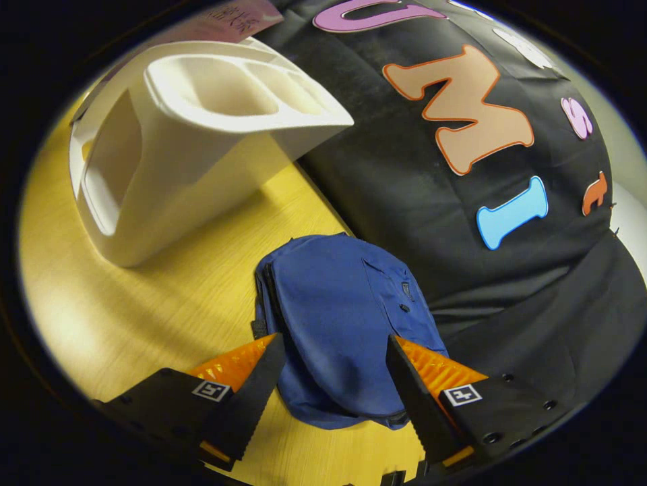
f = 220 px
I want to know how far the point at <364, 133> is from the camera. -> Along the camera's viewing axis, the point at <364, 133> is 18 in out.
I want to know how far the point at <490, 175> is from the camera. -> Along the camera's viewing axis, the point at <490, 175> is 16 in out.
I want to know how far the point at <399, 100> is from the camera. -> Along the camera's viewing axis, the point at <399, 100> is 15 in out.
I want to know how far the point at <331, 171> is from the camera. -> Along the camera's viewing axis, the point at <331, 171> is 21 in out.
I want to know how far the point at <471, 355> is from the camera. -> Along the camera's viewing axis, the point at <471, 355> is 22 in out.
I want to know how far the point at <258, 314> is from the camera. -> Along the camera's viewing axis, the point at <258, 314> is 8 in out.
